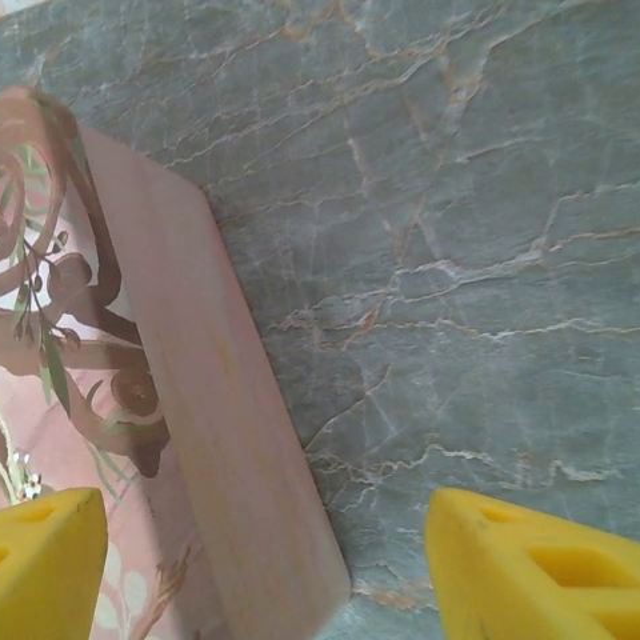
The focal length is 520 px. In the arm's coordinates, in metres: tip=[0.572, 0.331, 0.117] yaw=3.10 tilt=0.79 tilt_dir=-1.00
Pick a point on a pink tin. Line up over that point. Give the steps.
Pink tin: pixel (59, 347)
Spot straight below the gripper: (399, 463)
Offset right in the picture ≈ -0.055 m
Offset up in the picture ≈ 0.032 m
Picture right, in the arm's axes = (cos(yaw), sin(yaw)) = (cos(3.10), sin(3.10)) = (-0.999, 0.042)
Picture up, in the arm's axes = (-sin(yaw), cos(yaw)) = (-0.042, -0.999)
Move = offset right × picture right + offset up × picture up = -0.055 × (-0.999, 0.042) + 0.032 × (-0.042, -0.999) = (0.054, -0.034) m
Goal = tip + move = (0.572, 0.331) + (0.054, -0.034) = (0.626, 0.297) m
Distance to move = √(0.054² + (-0.034)²) = 0.064 m
Lined up before the move (within 0.02 m)? 0.064 ≥ 0.02, so no
